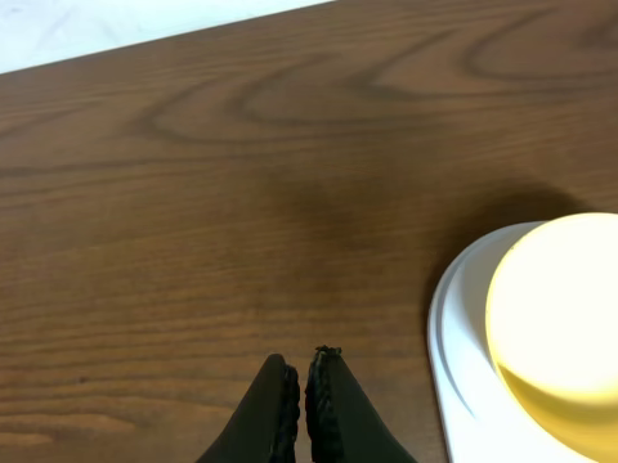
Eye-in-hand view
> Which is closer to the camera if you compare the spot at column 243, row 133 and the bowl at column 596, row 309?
The bowl at column 596, row 309 sits closer.
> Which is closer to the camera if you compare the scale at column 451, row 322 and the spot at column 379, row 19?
The scale at column 451, row 322 sits closer.
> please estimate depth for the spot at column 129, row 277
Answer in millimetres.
Depth: 320 millimetres.
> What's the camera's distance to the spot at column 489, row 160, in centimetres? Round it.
Depth: 32 centimetres.
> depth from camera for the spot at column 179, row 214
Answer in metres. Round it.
It's about 0.34 metres away.
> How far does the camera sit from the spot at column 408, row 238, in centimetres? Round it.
I'd estimate 31 centimetres.
